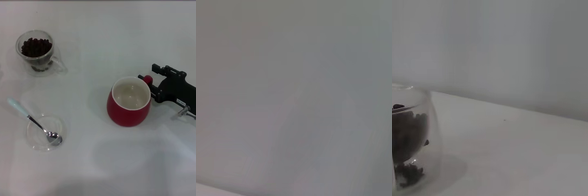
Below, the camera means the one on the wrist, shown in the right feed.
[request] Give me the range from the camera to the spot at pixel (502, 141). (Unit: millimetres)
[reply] 541
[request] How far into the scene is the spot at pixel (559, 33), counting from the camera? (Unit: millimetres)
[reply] 569
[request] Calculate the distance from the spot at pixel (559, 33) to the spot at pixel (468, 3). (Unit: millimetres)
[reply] 151
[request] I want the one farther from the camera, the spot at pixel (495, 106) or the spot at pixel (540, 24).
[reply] spot at pixel (495, 106)
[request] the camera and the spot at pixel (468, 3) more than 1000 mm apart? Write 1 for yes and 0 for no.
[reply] 0
